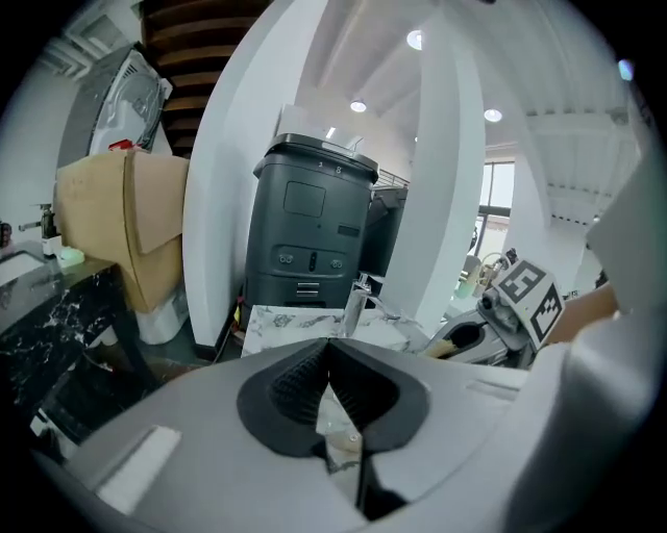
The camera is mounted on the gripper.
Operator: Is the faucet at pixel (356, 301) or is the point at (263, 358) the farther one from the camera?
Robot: the faucet at pixel (356, 301)
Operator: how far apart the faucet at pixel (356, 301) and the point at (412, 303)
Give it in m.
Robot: 0.358 m
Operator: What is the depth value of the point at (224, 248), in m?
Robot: 0.661 m
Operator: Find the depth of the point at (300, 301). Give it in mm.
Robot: 720 mm
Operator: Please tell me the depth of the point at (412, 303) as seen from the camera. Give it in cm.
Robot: 56.4 cm
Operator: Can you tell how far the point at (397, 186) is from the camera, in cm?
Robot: 90.8 cm
